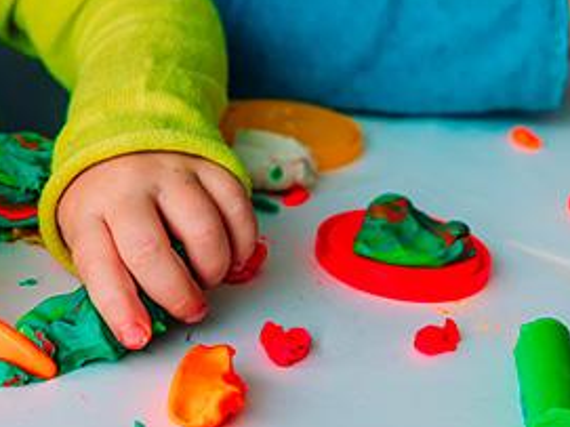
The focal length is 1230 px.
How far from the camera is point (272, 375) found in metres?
0.48

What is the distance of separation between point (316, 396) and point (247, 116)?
291mm

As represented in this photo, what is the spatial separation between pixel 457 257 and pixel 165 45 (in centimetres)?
19

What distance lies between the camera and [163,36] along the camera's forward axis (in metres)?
0.63

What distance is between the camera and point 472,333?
51 centimetres

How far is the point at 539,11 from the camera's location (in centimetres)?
75

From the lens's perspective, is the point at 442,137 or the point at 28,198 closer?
the point at 28,198

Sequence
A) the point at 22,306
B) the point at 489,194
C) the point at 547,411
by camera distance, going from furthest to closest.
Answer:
the point at 489,194 > the point at 22,306 > the point at 547,411

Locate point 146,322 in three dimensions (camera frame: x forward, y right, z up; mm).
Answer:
(476, -54, -42)

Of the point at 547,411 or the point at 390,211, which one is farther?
the point at 390,211

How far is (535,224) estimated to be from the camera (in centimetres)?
62

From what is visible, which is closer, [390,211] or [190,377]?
[190,377]

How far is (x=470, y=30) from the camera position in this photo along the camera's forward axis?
0.76 m

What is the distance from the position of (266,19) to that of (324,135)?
0.12 m

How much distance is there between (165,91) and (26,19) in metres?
0.21

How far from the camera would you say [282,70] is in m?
0.78

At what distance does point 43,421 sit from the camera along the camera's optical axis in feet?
1.44

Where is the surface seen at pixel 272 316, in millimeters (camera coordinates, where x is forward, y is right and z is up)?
(519, -5, -44)

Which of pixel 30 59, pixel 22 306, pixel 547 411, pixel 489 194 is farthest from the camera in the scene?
pixel 30 59

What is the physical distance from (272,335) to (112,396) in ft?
0.23

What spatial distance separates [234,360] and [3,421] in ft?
0.31

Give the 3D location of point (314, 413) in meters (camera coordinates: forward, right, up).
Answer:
(0.45, 0.01, -0.07)

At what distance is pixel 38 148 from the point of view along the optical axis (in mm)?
605
